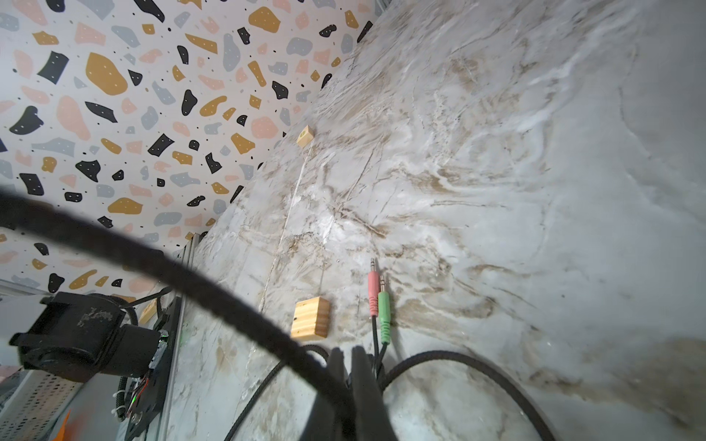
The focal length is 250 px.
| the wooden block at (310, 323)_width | 3 cm |
